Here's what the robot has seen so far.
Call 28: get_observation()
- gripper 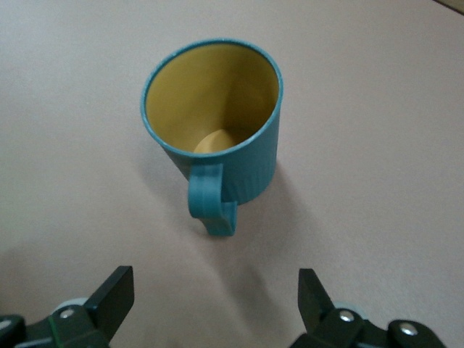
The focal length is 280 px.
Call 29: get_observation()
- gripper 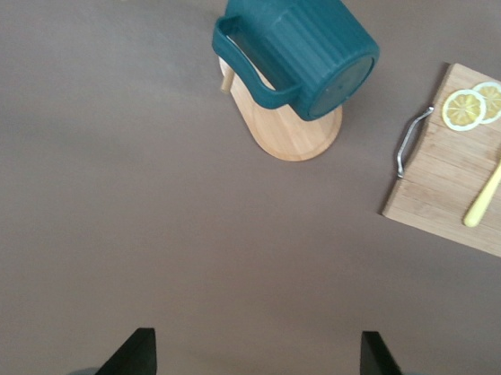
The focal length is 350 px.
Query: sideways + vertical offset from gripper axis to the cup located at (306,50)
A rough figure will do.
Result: Right 27mm; up 170mm
